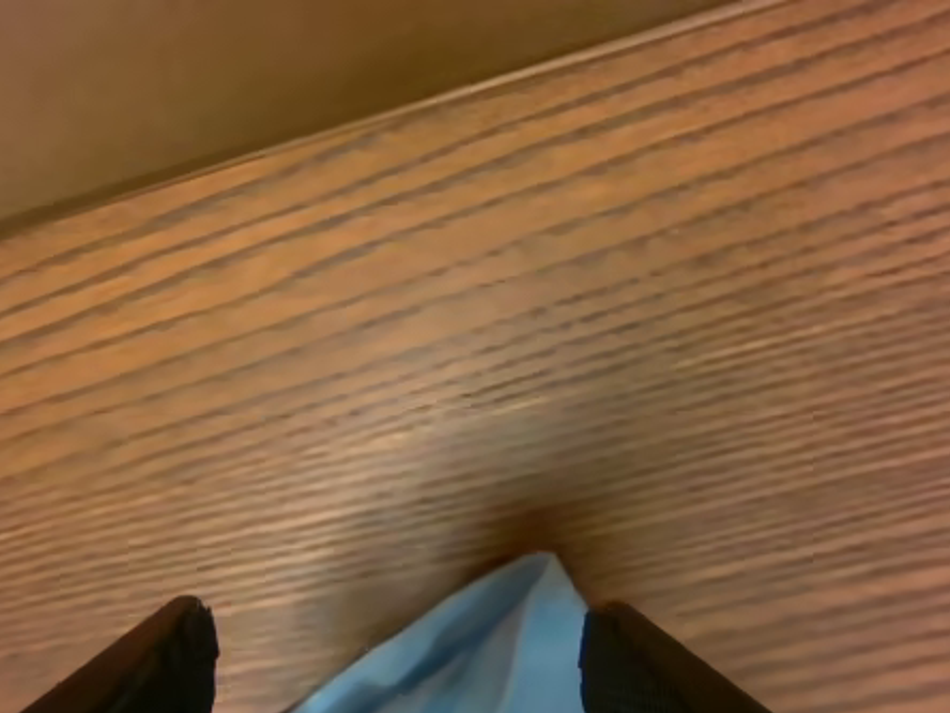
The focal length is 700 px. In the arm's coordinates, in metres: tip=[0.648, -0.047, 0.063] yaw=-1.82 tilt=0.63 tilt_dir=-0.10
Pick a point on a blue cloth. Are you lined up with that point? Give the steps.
Blue cloth: at (456, 699)
Where the gripper would land, going straight down: (427, 588)
Offset right in the picture ≈ 0.007 m
Offset up in the picture ≈ -0.023 m
Picture right, in the arm's axes = (cos(yaw), sin(yaw)) = (cos(-1.82), sin(-1.82)) = (-0.247, -0.969)
Picture up, in the arm's axes = (-sin(yaw), cos(yaw)) = (0.969, -0.247)
Move = offset right × picture right + offset up × picture up = 0.007 × (-0.247, -0.969) + (-0.023) × (0.969, -0.247) = (-0.024, -0.001) m
New position = tip + move = (0.648, -0.047) + (-0.024, -0.001) = (0.624, -0.048) m
Length of the move = √((-0.024)² + (-0.001)²) = 0.024 m
Lined up (within 0.02 m)? 0.024 ≥ 0.02, so no
